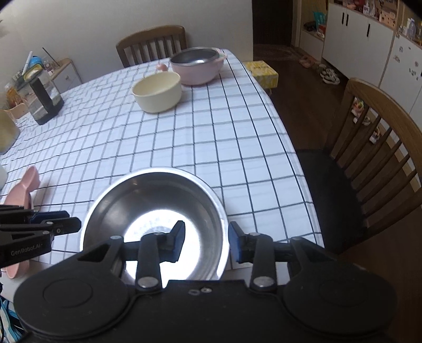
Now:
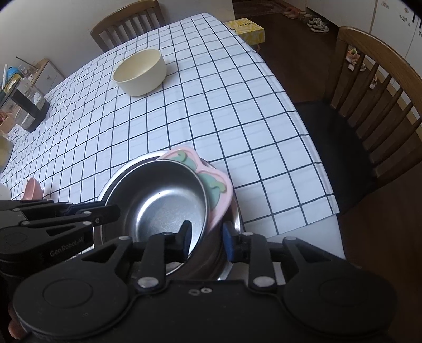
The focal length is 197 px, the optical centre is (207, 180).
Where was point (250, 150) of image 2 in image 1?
[246, 183]
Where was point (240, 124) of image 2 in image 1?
[241, 158]
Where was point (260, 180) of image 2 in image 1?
[252, 212]
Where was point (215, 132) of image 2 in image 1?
[217, 162]
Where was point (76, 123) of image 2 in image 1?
[86, 127]
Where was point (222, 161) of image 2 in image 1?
[219, 189]
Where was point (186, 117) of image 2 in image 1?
[192, 143]
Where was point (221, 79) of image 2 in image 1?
[230, 114]
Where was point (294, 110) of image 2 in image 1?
[293, 152]
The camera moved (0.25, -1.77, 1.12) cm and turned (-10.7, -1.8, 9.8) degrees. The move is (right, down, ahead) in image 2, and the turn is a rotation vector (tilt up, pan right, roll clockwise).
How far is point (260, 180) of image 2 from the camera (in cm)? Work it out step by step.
In image 1: (252, 212)
Lens distortion: small
Without the rotation = (252, 212) rotated by (10.7, 1.8, -9.8) degrees = (260, 167)
Parallax in y = 167 − 180 = -13 px
Pixels from centre = 167 − 180 = -13 px
Depth = (focal length × move down − pixels from centre × move ahead) / parallax = (197 × (-1.77) − (-13) × 1.12) / (-13) = (-348.69 − (-14.56)) / (-13) = -334.13 / (-13) = 25.7 cm
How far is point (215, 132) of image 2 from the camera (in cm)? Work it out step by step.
In image 1: (217, 162)
Lens distortion: small
Without the rotation = (217, 162) rotated by (10.7, 1.8, -9.8) degrees = (217, 122)
Parallax in y = 122 − 132 = -10 px
Pixels from centre = 122 − 180 = -58 px
Depth = (focal length × move down − pixels from centre × move ahead) / parallax = (197 × (-1.77) − (-58) × 1.12) / (-10) = (-348.69 − (-64.96)) / (-10) = -283.73 / (-10) = 28.4 cm
